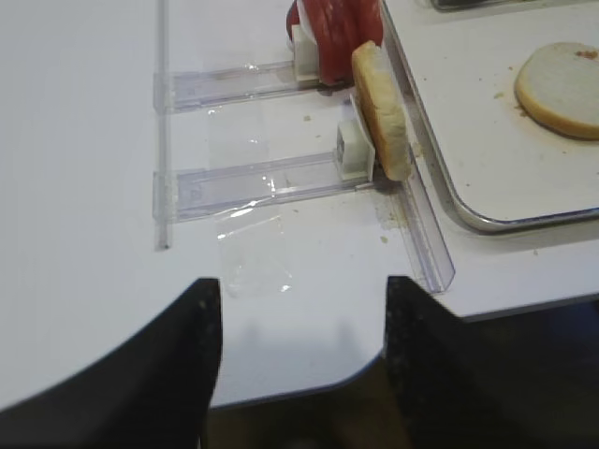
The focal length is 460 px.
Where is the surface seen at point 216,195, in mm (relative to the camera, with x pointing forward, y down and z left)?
(332, -6, 61)

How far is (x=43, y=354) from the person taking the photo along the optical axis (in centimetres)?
27.9

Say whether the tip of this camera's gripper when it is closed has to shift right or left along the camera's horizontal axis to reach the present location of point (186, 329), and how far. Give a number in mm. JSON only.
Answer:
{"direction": "left", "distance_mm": 23}

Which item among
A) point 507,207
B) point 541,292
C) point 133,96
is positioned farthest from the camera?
point 133,96

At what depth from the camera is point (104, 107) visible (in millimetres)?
379

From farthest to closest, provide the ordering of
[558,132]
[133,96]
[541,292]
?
[133,96] → [558,132] → [541,292]

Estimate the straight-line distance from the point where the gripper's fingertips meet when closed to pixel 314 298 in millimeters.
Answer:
171

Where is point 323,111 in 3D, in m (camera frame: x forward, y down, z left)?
(0.368, -0.073, -0.018)

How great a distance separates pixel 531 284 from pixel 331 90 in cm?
20.7

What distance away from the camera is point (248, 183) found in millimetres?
336

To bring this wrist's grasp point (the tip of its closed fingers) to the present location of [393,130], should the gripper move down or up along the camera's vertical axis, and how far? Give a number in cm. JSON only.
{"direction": "up", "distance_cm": 6.9}

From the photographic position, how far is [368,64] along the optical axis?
0.892 ft

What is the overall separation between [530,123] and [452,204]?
95 millimetres

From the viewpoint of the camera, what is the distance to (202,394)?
0.101m

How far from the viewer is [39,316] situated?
29.1cm

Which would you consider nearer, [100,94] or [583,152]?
[583,152]

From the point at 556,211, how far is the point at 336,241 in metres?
0.148

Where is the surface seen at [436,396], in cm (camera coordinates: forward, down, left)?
(8.2, 3.4, -2.4)

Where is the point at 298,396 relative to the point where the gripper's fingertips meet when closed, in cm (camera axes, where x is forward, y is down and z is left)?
(14.1, 8.2, 0.2)

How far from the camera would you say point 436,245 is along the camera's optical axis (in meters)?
0.304

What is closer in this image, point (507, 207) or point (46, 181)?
point (507, 207)

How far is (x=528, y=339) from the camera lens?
0.966 ft

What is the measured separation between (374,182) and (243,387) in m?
0.162

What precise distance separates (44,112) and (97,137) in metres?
0.057

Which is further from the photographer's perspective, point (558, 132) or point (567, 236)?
point (558, 132)

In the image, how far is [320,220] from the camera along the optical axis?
31.8cm

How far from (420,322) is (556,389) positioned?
0.028m
